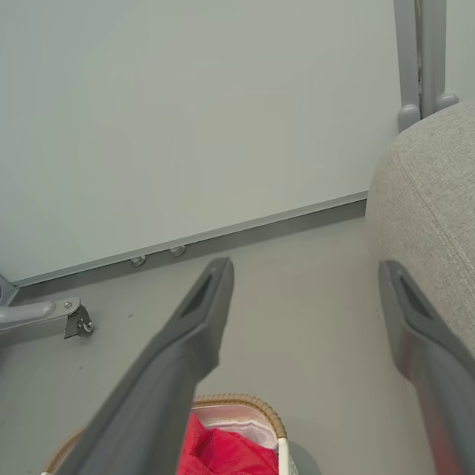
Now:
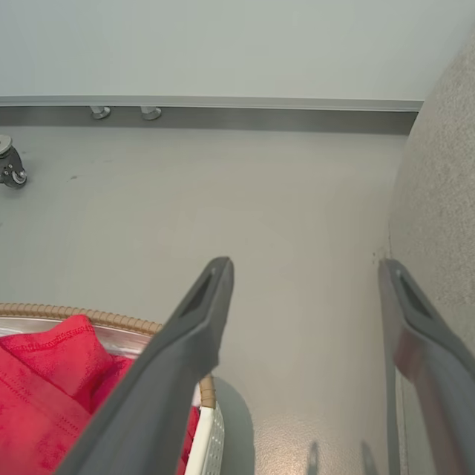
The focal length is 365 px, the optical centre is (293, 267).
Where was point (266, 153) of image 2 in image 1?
[272, 257]
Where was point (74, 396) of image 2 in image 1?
[191, 453]
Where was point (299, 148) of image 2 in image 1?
[296, 246]
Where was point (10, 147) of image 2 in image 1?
[80, 305]
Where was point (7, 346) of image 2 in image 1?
hidden
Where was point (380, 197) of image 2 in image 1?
[369, 266]
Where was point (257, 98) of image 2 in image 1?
[256, 220]
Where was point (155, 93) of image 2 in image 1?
[180, 237]
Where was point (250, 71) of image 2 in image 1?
[246, 204]
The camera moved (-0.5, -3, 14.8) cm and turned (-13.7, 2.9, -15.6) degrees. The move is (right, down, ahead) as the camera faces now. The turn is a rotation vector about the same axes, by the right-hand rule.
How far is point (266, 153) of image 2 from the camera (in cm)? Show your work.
Match in image 1: (272, 257)
Lens distortion: small
Without the rotation = (272, 257) rotated by (13.7, -2.9, 15.6) degrees = (268, 160)
Parallax in y = 160 - 153 = 7 px, too small to triangulate
Estimated depth ~ 69.2 cm
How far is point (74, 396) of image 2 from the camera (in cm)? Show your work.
Match in image 1: (191, 453)
Lens distortion: small
Without the rotation = (191, 453) rotated by (13.7, -2.9, 15.6) degrees = (147, 323)
Parallax in x = 147 - 74 = 73 px
Pixels from centre = 147 - 293 = -146 px
Depth = (focal length * move right - pixels from centre * move ahead) / parallax = (365 * (-0.5) - (-146) * 14.8) / 73 = (-182.5 - (-2160.8)) / 73 = 1978.3 / 73 = 27.1 cm
